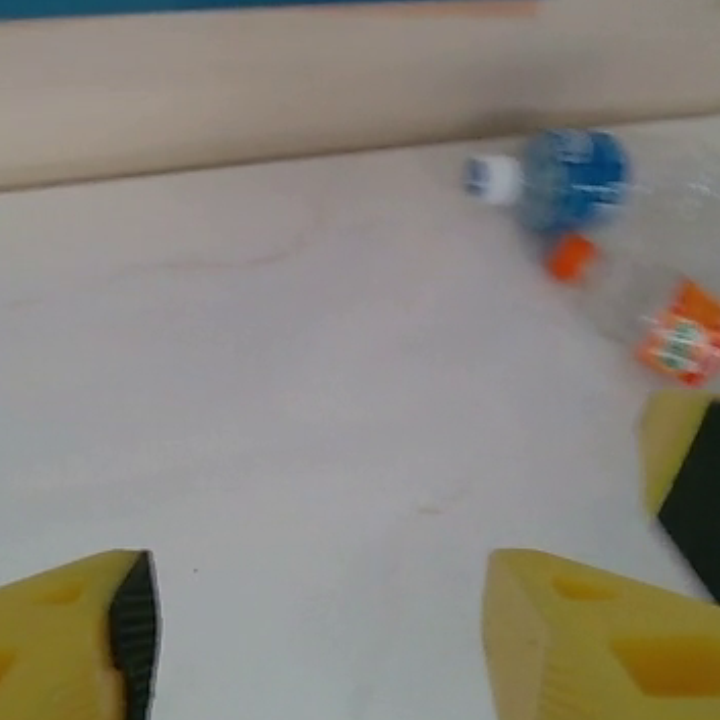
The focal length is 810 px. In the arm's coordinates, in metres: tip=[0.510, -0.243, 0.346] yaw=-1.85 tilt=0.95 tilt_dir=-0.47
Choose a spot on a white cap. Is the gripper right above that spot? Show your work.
White cap: pixel (492, 178)
Going straight down, the gripper lands at: (146, 677)
Gap right in the picture ≈ 0.184 m
Gap up in the picture ≈ 0.273 m
Picture right, in the arm's axes = (cos(yaw), sin(yaw)) = (cos(-1.85), sin(-1.85)) = (-0.276, -0.961)
Picture up, in the arm's axes = (-sin(yaw), cos(yaw)) = (0.961, -0.276)
Move = gap right × picture right + gap up × picture up = 0.184 × (-0.276, -0.961) + 0.273 × (0.961, -0.276) = (0.212, -0.252) m
Goal = tip + move = (0.510, -0.243) + (0.212, -0.252) = (0.722, -0.495) m
Distance to move = √(0.212² + (-0.252)²) = 0.329 m
Lined up (within 0.02 m)? 0.329 ≥ 0.02, so no
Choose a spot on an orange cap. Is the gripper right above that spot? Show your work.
Orange cap: pixel (574, 251)
Going straight down, the gripper lands at: (146, 677)
Gap right in the picture ≈ 0.245 m
Gap up in the picture ≈ 0.241 m
Picture right, in the arm's axes = (cos(yaw), sin(yaw)) = (cos(-1.85), sin(-1.85)) = (-0.276, -0.961)
Picture up, in the arm's axes = (-sin(yaw), cos(yaw)) = (0.961, -0.276)
Move = gap right × picture right + gap up × picture up = 0.245 × (-0.276, -0.961) + 0.241 × (0.961, -0.276) = (0.164, -0.302) m
Goal = tip + move = (0.510, -0.243) + (0.164, -0.302) = (0.674, -0.545) m
Distance to move = √(0.164² + (-0.302)²) = 0.344 m
Lined up (within 0.02 m)? 0.344 ≥ 0.02, so no
